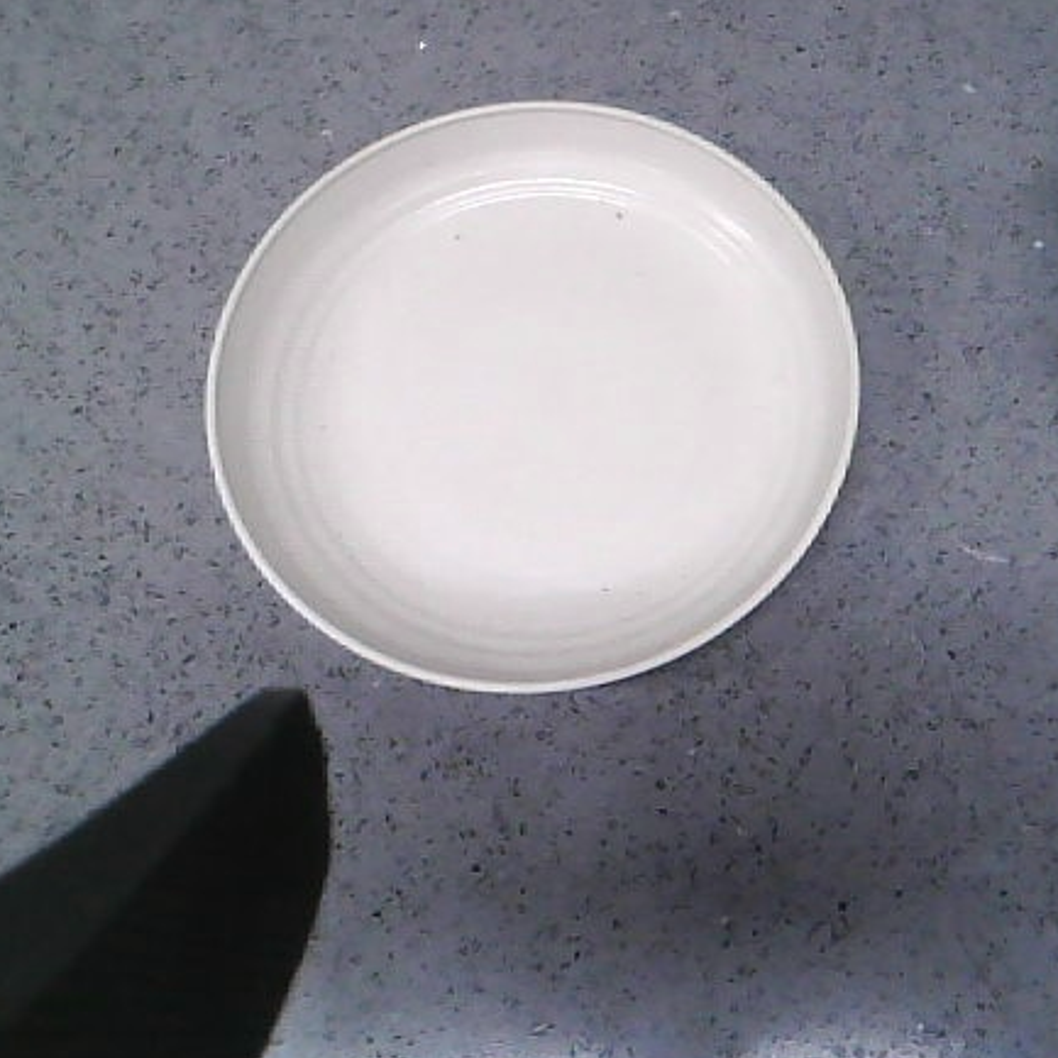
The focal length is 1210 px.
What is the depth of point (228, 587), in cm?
36.5
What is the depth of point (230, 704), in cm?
35.2
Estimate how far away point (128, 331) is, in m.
0.396
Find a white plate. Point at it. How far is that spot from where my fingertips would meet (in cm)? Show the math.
Where the fingertips would meet: at (708, 754), depth ≈ 12.0 cm
White plate: at (533, 379), depth ≈ 38.5 cm
Forward = object depth - fingertip depth = 38.5 - 12.0 = 26.5 cm
Right of the fingertips ≈ -5.5 cm
Down from the fingertips ≈ -5.3 cm
Distance = sqrt(forward^2 + right^2 + down^2) = sqrt(26.5^2 + (-5.5)^2 + (-5.3)^2) = 27.6 cm
